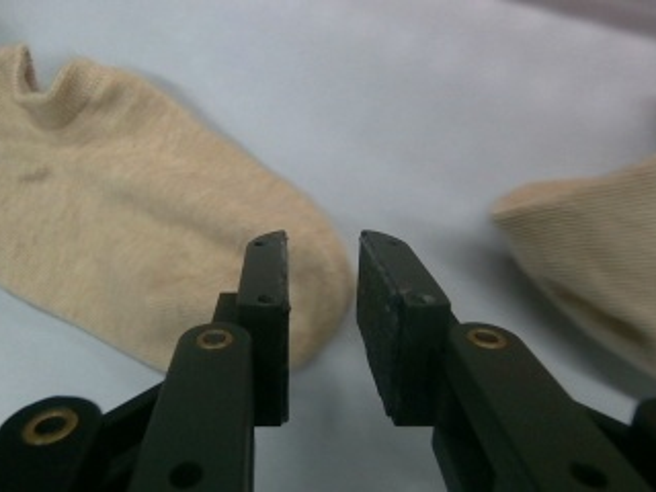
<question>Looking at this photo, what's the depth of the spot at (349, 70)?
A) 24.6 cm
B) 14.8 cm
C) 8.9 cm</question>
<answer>B) 14.8 cm</answer>
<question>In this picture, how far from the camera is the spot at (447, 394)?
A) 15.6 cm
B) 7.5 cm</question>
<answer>B) 7.5 cm</answer>
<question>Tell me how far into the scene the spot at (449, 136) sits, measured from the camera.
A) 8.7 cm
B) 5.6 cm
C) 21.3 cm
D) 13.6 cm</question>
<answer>D) 13.6 cm</answer>
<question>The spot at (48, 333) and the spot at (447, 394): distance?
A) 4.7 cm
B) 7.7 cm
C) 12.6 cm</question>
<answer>C) 12.6 cm</answer>
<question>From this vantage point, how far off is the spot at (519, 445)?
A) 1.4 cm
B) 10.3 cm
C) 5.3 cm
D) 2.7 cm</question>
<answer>C) 5.3 cm</answer>
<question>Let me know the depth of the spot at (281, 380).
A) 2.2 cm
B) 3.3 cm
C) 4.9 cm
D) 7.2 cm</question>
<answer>D) 7.2 cm</answer>
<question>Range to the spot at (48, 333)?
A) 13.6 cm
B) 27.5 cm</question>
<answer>A) 13.6 cm</answer>
